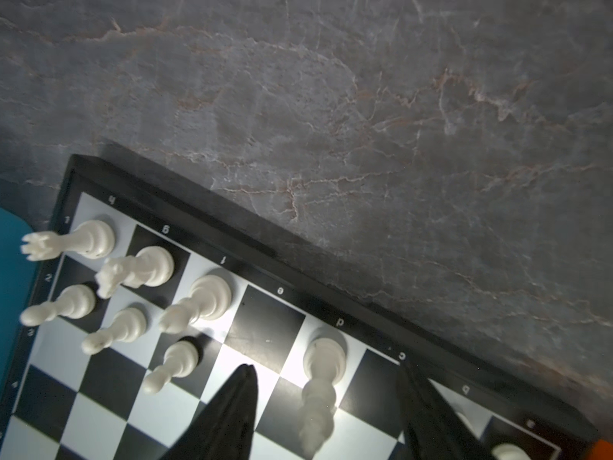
how far is the board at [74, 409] in front of gripper along the direction its pointing
(in cm)
=> 2.4
How far do the fingertips need to slide left or right to match up with the board (cm)? Use signs: + is left.
=> 13.6
